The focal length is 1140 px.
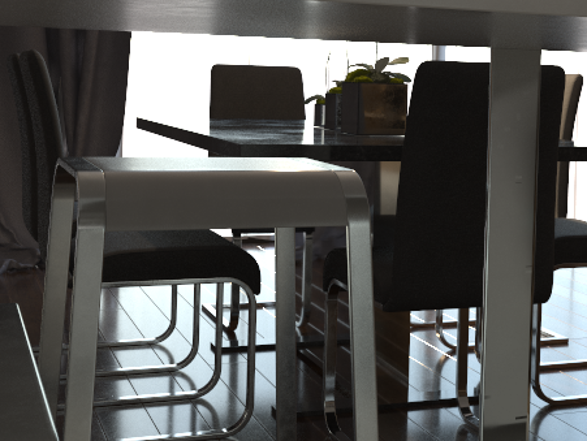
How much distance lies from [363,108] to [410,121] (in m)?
0.73

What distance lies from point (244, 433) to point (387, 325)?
0.49m

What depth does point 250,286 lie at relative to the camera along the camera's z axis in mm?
2978

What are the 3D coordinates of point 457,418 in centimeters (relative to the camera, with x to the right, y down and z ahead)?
(45, 54, 317)

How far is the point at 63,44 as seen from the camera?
18.8ft

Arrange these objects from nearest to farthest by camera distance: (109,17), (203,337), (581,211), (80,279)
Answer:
(109,17) < (80,279) < (203,337) < (581,211)

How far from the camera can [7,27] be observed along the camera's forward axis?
565 centimetres

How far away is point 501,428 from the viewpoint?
1.41m

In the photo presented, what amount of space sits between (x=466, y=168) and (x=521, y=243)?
1169 millimetres

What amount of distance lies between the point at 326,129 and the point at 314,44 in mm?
2873

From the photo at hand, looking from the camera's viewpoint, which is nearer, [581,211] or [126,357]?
[126,357]

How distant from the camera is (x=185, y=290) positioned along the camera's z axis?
5034 millimetres

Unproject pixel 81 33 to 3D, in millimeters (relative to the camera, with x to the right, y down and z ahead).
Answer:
(-1046, -938, 5850)

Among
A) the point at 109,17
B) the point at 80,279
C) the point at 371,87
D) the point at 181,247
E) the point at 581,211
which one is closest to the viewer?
the point at 109,17

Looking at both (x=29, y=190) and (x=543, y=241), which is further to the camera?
(x=29, y=190)

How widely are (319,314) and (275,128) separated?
0.60m

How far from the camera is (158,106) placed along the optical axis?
6.13 meters

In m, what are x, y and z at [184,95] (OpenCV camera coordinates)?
(-0.57, -0.67, 6.18)

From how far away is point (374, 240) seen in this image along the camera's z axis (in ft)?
10.5

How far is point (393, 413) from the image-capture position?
3222 millimetres

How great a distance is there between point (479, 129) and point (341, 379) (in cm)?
119

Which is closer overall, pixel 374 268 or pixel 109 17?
pixel 109 17

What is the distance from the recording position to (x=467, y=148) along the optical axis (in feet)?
8.29
